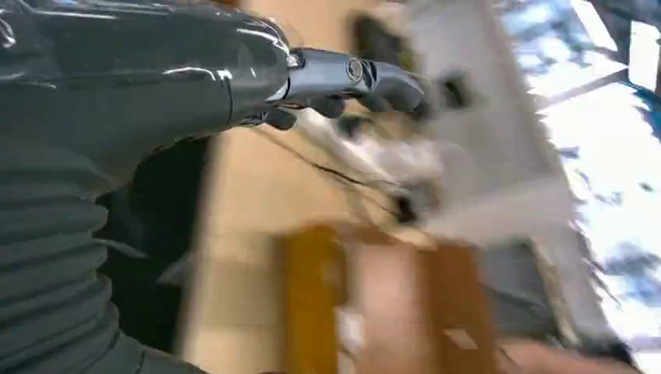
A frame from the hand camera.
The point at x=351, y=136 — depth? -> About 48.5 cm from the camera.
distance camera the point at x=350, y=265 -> The depth is 33.2 cm.
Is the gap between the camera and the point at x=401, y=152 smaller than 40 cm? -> no
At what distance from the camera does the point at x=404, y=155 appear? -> Around 54.0 cm.
